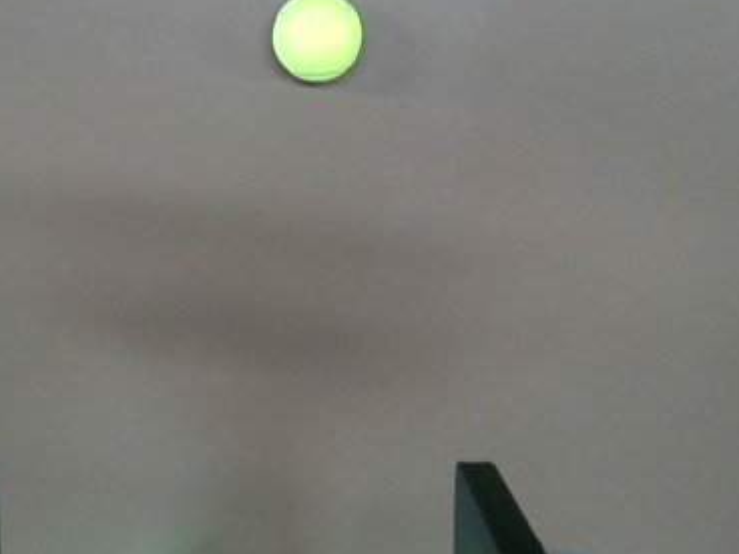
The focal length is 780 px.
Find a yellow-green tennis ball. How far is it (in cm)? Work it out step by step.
Position in the image: (318, 33)
Endpoints: (272, 36), (362, 36)
Apparent span = 362 - 272 = 90 px
Actual span ≈ 6.5 cm
Depth = focal length · actual span / apparent span = 780 · 6.5 / 90 = 56.3 cm
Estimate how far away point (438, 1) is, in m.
0.60
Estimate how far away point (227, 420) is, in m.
0.67
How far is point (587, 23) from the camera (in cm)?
59.7
